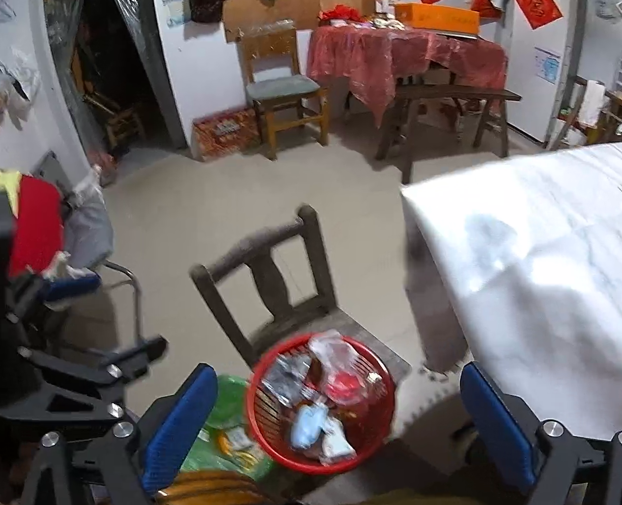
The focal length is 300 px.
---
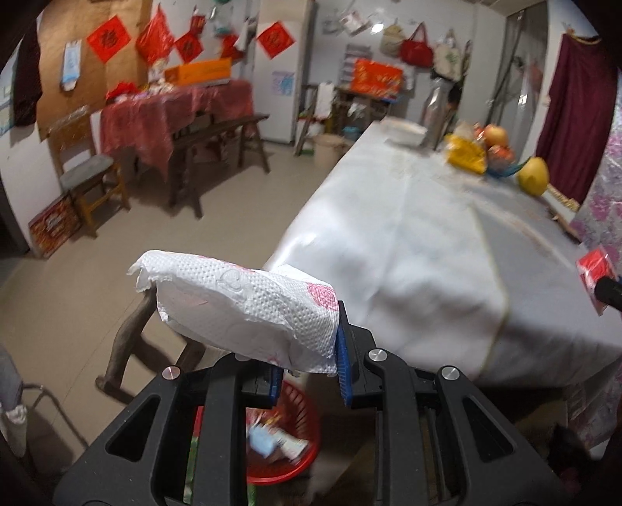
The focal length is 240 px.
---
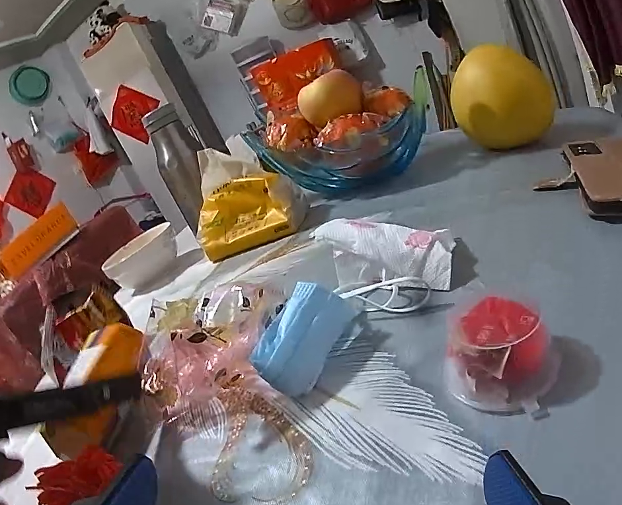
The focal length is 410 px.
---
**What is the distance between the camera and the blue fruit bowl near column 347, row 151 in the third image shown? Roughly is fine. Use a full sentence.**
The range from the camera to the blue fruit bowl near column 347, row 151 in the third image shown is 472 millimeters.

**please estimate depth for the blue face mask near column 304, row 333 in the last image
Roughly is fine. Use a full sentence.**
From the lens, the blue face mask near column 304, row 333 in the last image is about 224 millimeters away.

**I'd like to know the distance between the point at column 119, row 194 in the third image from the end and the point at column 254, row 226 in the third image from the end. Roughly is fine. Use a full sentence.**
A string stretched from the point at column 119, row 194 in the third image from the end to the point at column 254, row 226 in the third image from the end would measure 1296 millimeters.

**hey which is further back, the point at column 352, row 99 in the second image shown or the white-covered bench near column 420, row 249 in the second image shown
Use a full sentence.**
Between the point at column 352, row 99 in the second image shown and the white-covered bench near column 420, row 249 in the second image shown, the one lying at greater depth is the point at column 352, row 99 in the second image shown.

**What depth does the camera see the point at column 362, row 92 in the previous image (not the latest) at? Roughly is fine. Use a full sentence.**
From the lens, the point at column 362, row 92 in the previous image (not the latest) is about 1861 millimeters away.

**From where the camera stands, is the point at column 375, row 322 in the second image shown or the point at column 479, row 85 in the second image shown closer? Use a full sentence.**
In the depth comparison of the point at column 375, row 322 in the second image shown and the point at column 479, row 85 in the second image shown, the closer one is the point at column 375, row 322 in the second image shown.

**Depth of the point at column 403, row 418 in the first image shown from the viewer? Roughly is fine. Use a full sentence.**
The depth of the point at column 403, row 418 in the first image shown is 727 millimeters.

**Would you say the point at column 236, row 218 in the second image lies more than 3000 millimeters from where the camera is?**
No.

